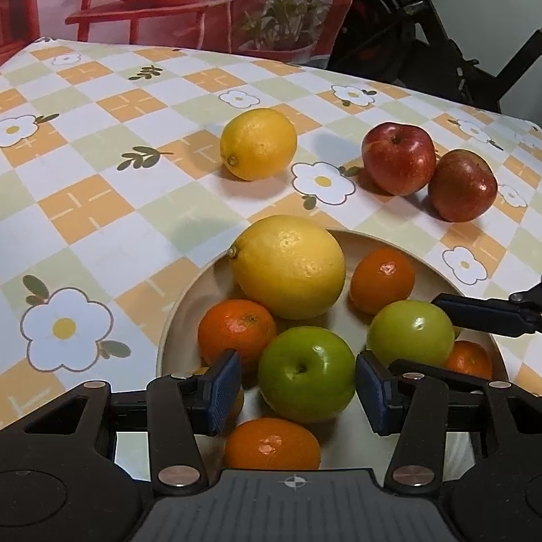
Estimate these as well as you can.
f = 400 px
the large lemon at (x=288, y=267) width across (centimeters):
6
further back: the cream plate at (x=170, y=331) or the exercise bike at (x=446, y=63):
exercise bike
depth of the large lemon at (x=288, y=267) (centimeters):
19
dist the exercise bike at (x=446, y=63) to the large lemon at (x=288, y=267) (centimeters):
122
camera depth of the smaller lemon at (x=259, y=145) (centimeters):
28
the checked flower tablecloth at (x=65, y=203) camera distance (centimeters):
25
